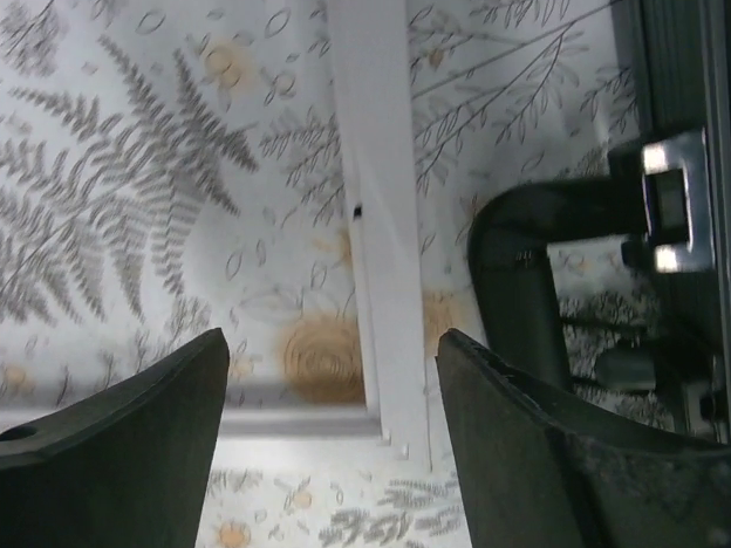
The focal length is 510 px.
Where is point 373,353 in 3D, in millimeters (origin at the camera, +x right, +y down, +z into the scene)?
(2, 30, 190)

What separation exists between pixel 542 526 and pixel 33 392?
0.245 metres

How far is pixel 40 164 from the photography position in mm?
193

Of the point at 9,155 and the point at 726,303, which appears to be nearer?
the point at 726,303

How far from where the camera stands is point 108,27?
0.173 meters

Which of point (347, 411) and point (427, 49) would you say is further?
point (347, 411)

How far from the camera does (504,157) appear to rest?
0.588 feet

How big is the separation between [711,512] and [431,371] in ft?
0.540

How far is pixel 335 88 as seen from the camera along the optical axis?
0.175m

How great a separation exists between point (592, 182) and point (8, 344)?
0.250 meters

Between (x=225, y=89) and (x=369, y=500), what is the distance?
0.190m

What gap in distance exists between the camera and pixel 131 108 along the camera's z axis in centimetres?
18.2

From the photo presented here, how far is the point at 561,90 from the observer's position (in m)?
0.171

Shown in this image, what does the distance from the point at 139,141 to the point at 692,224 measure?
181mm

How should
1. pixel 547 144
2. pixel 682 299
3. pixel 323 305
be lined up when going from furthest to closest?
pixel 323 305, pixel 547 144, pixel 682 299

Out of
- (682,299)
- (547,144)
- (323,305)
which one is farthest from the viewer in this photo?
(323,305)

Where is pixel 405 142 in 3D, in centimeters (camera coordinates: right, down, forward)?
(1.3, -4.5, 17.5)

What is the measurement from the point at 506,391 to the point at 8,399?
24.8 centimetres

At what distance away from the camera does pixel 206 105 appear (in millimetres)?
180

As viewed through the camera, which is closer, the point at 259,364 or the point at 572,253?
the point at 572,253

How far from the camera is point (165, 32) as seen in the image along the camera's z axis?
17.2 centimetres

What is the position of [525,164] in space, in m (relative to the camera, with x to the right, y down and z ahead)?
(0.055, -0.038, 0.179)

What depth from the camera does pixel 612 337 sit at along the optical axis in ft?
0.642
